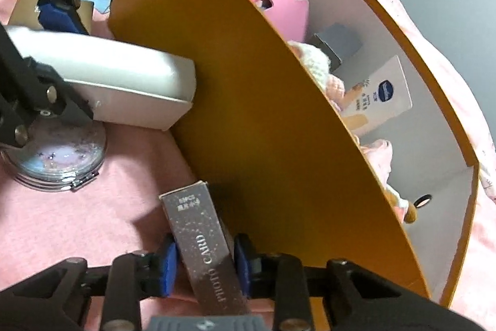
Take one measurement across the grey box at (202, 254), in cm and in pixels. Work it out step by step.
Real size ≈ 2.1 cm
Edge pixels: (183, 261), (227, 245)
Size in the image = √((227 − 183)² + (261 − 245)²) = 47 px
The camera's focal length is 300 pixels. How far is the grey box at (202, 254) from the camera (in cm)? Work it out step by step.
Distance = focal length × real size ÷ size in the image = 300 × 2.1 ÷ 47 = 13.4 cm
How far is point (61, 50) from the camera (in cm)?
13.2
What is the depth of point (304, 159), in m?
0.130
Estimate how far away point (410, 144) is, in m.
0.259
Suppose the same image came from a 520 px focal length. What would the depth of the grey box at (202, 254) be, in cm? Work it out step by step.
Distance = focal length × real size ÷ size in the image = 520 × 2.1 ÷ 47 = 23.2 cm
